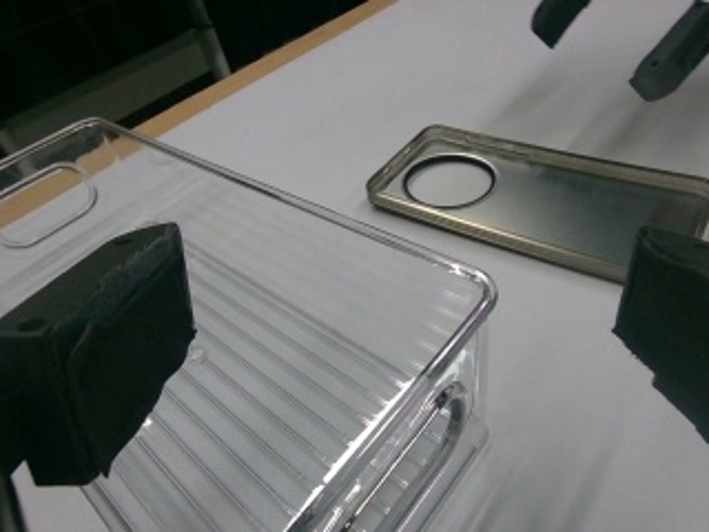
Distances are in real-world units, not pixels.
Please estimate how far the point at 550,207 lies from the point at 484,83.
Approx. 0.171 metres
Depth of the point at 645,23 from the viewer?
Approx. 0.408 metres
Give the depth of the point at 238,209 relative to the camera.
Approx. 0.310 metres
